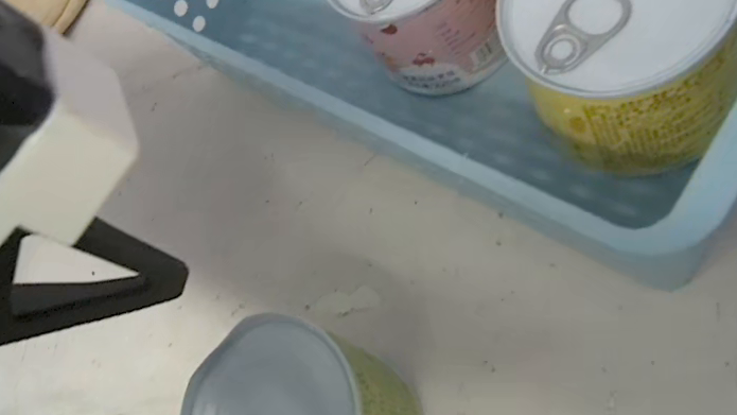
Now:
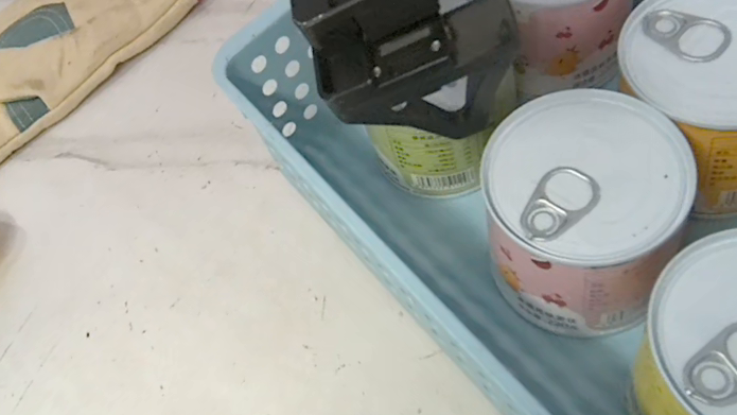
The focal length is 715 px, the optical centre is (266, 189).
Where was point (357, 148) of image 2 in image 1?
[278, 14]
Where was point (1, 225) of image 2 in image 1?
hidden
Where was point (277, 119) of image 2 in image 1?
[182, 17]
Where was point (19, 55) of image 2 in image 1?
out of view
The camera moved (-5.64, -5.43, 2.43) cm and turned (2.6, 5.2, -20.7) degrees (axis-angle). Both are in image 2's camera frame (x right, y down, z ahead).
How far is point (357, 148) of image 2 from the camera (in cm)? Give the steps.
Match in image 1: (278, 14)
Lens distortion: small, but non-square pixels can throw off triangulation
Depth ≈ 38.9 cm
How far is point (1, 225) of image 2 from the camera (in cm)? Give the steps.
Match in image 1: hidden, so can't triangulate
Depth ≈ 44.8 cm
